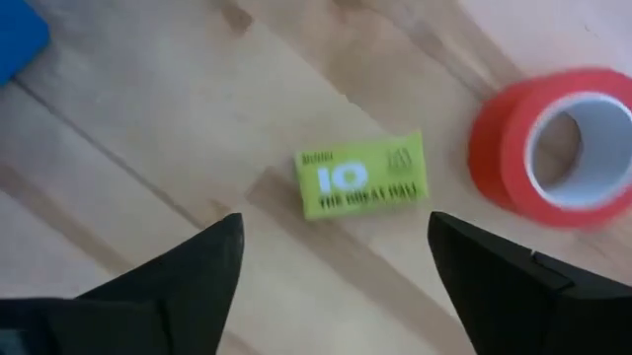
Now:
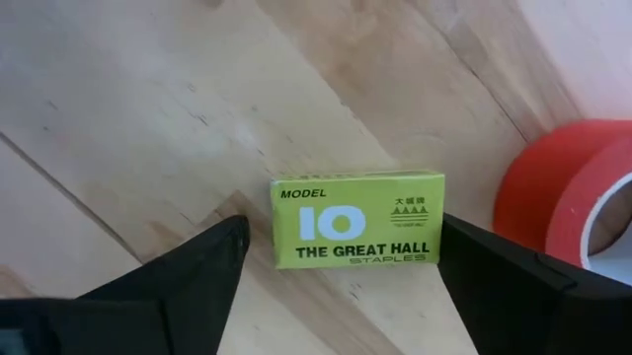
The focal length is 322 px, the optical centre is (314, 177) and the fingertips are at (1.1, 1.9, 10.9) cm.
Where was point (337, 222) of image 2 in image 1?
[346, 176]
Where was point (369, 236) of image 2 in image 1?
[371, 183]
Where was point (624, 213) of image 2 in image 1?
[565, 144]
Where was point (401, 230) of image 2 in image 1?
[394, 176]
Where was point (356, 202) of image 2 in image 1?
[359, 159]
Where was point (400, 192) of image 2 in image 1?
[389, 148]
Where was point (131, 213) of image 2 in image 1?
[194, 194]
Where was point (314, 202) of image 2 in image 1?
[327, 163]
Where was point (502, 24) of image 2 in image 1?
[448, 18]
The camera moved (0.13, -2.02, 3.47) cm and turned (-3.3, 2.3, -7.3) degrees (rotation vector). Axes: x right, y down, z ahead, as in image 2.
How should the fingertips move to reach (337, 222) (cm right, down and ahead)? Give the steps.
In image 1: (346, 176)
Lens distortion: small
Without the rotation = (346, 176) rotated by (3.3, -2.3, 7.3) degrees = (334, 161)
Shift in y = 161 - 222 = -61 px
Pixels from centre = 161 - 177 = -16 px
Depth = (focal length × move down - pixels from centre × move ahead) / shift = (322 × (-2.02) - (-16) × 3.47) / (-61) = (-650.44 - (-55.52)) / (-61) = -594.92 / (-61) = 9.8 cm
Right of the camera = (x - centre x) × depth / focal length = (337 - 314) × 9.8 / 322 = 0.7 cm
Down from the camera = (y - centre y) × depth / focal length = (222 - 177) × 9.8 / 322 = 1.4 cm
Offset = (right, down, depth) - fingertips = (0.7, 1.4, 9.8) - (1.1, 1.9, 10.9) = (-0.4, -0.5, -1.1) cm
Is that point where the fingertips would close? yes
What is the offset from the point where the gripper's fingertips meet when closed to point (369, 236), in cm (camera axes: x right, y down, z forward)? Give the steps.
In image 1: (371, 183)
Lens distortion: small
Without the rotation = (371, 183) rotated by (3.3, -2.3, 7.3) degrees = (358, 171)
Shift in y = 171 - 236 = -65 px
Pixels from centre = 171 - 177 = -6 px
Depth = (focal length × move down - pixels from centre × move ahead) / shift = (322 × (-2.02) - (-6) × 3.47) / (-65) = (-650.44 - (-20.82)) / (-65) = -629.62 / (-65) = 9.7 cm
Right of the camera = (x - centre x) × depth / focal length = (369 - 314) × 9.7 / 322 = 1.7 cm
Down from the camera = (y - centre y) × depth / focal length = (236 - 177) × 9.7 / 322 = 1.8 cm
Offset = (right, down, depth) - fingertips = (1.7, 1.8, 9.7) - (1.1, 1.9, 10.9) = (0.6, -0.1, -1.2) cm
Is that point where the fingertips would close? yes
